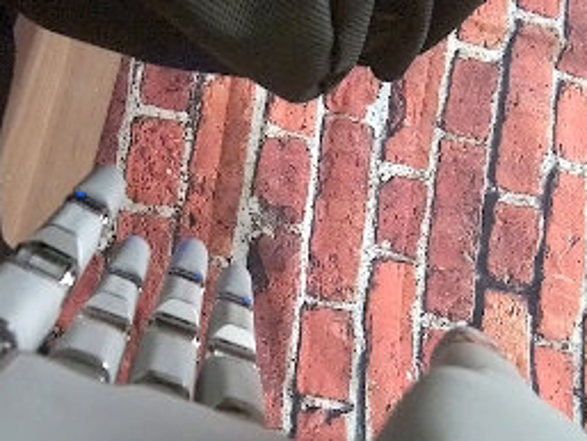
When you look at this picture and think about how far things are from the camera, which would you say is nearer, point column 327, row 161 or point column 579, row 44?
Answer: point column 327, row 161
How far is point column 485, row 133 from me, looking through this camera, in millimetres? Leave out the unit.
Answer: 623
Depth-wise, which is further back, point column 505, row 115 or point column 28, row 119?
Answer: point column 505, row 115
